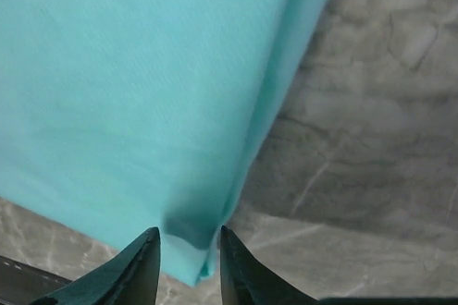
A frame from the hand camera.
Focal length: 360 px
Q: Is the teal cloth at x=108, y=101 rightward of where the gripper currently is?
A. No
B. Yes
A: A
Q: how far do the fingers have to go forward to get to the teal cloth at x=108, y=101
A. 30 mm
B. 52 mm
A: A
